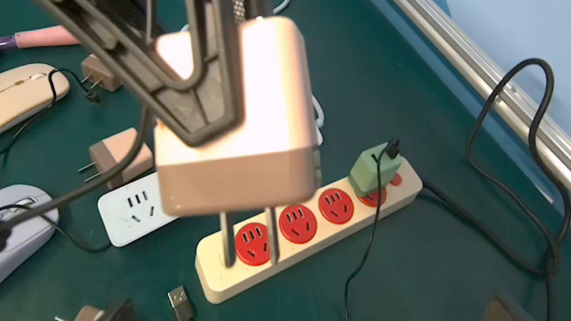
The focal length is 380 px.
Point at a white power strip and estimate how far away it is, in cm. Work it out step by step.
Position in the image: (131, 206)
Edge pixels: (123, 186), (146, 234)
Span in pixels = √((146 − 123)² + (234 − 186)²) = 53 px
Actual span ≈ 4.6 cm
Distance = focal length × actual span ÷ span in pixels = 380 × 4.6 ÷ 53 = 33.0 cm
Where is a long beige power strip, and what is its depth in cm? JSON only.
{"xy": [334, 211], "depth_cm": 38.3}
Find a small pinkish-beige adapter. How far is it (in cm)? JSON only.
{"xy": [255, 168], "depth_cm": 10.1}
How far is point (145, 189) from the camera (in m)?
0.351
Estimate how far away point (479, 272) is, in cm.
42.0
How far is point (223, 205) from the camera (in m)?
0.103
